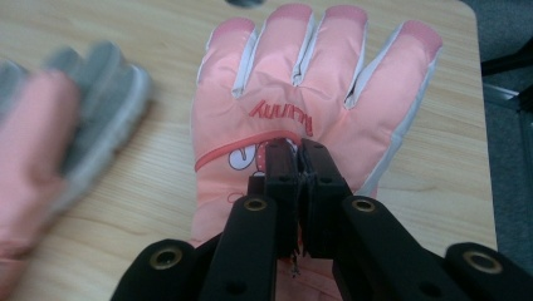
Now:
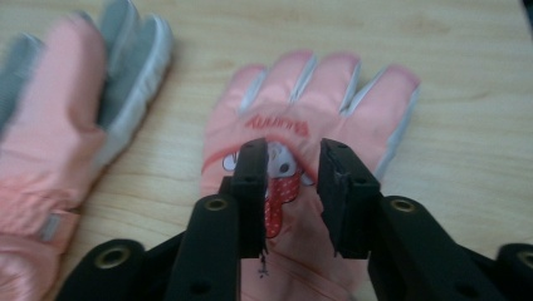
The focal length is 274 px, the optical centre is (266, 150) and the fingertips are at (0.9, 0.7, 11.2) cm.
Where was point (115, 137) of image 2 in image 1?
[75, 185]
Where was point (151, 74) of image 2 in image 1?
[122, 125]
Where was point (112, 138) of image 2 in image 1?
[72, 186]
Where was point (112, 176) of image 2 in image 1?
[69, 219]
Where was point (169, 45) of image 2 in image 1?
[145, 96]
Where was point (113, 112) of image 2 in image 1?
[77, 160]
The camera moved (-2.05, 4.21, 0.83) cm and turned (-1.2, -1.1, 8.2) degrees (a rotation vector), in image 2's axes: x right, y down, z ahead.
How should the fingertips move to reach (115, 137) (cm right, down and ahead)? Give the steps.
In image 1: (75, 185)
Lens distortion: small
With the camera's turn undone = (75, 185) rotated by (1.2, 1.1, -8.2) degrees = (90, 205)
Disparity in y = 205 - 137 = 68 px
Pixels from centre = 205 - 150 = 55 px
Depth = (focal length × move down - pixels from centre × move ahead) / disparity = (274 × 4.21 - 55 × 0.83) / 68 = (1153.54 - 45.65) / 68 = 1107.89 / 68 = 16.3 cm
Right of the camera = (x - centre x) × depth / focal length = (115 - 266) × 16.3 / 274 = -9.0 cm
Down from the camera = (y - centre y) × depth / focal length = (137 - 150) × 16.3 / 274 = -0.8 cm
Offset = (right, down, depth) - fingertips = (-9.0, -0.8, 16.3) - (0.9, 0.7, 11.2) = (-9.9, -1.5, 5.1) cm
If I closed now, would that point be between the fingertips? no
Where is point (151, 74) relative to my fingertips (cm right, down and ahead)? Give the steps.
In image 1: (122, 125)
Lens distortion: small
With the camera's turn undone = (122, 125) rotated by (1.2, 1.1, -8.2) degrees = (126, 140)
Disparity in y = 140 - 74 = 66 px
Pixels from centre = 140 - 150 = -10 px
Depth = (focal length × move down - pixels from centre × move ahead) / disparity = (274 × 4.21 - (-10) × 0.83) / 66 = (1153.54 - (-8.3)) / 66 = 1161.84 / 66 = 17.6 cm
Right of the camera = (x - centre x) × depth / focal length = (151 - 266) × 17.6 / 274 = -7.4 cm
Down from the camera = (y - centre y) × depth / focal length = (74 - 150) × 17.6 / 274 = -4.9 cm
Offset = (right, down, depth) - fingertips = (-7.4, -4.9, 17.6) - (0.9, 0.7, 11.2) = (-8.3, -5.6, 6.4) cm
If I closed now, would that point be between the fingertips? no
